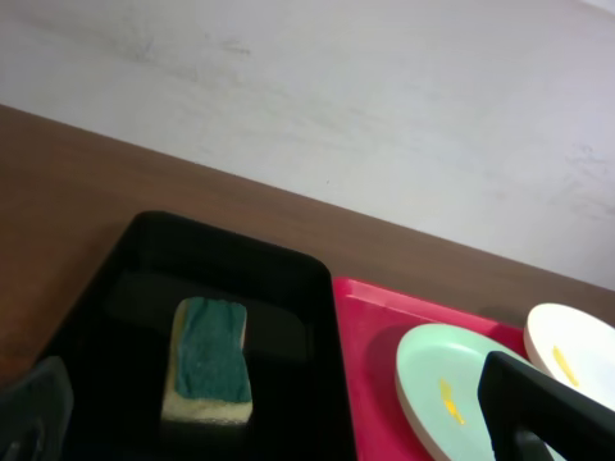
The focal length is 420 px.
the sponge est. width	5.1cm.
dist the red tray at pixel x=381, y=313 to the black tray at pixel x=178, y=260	21.5cm.
